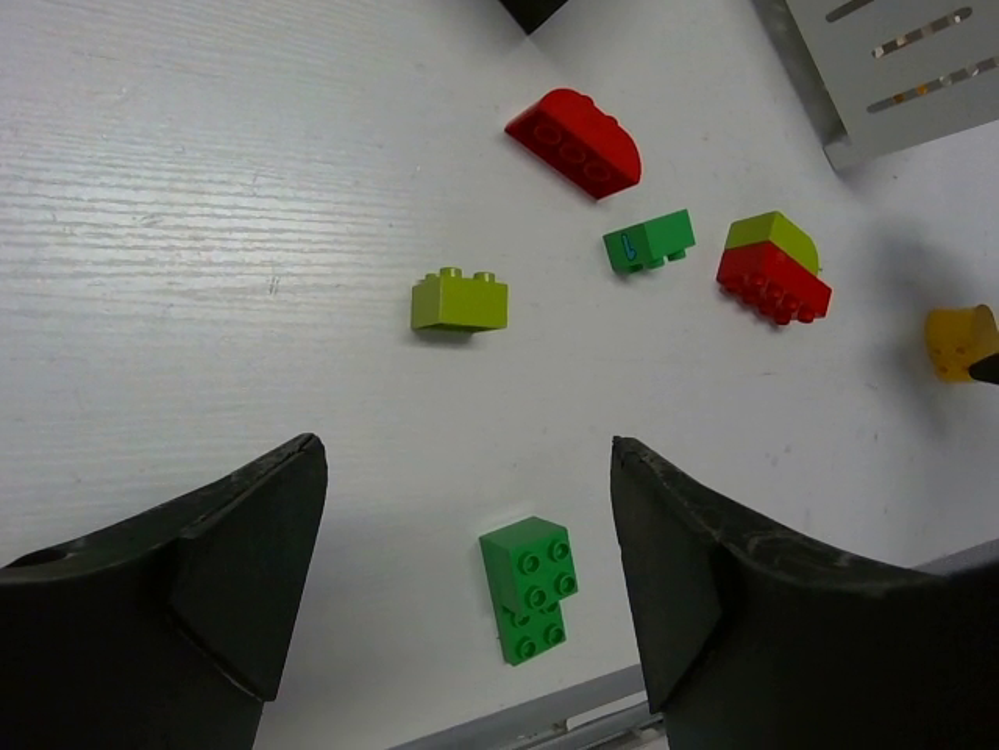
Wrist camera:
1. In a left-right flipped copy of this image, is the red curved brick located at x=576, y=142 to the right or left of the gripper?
left
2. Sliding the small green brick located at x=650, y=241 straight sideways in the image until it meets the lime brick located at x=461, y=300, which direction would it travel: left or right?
left
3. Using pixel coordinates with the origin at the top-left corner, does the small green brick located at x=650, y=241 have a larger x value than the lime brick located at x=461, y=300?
yes
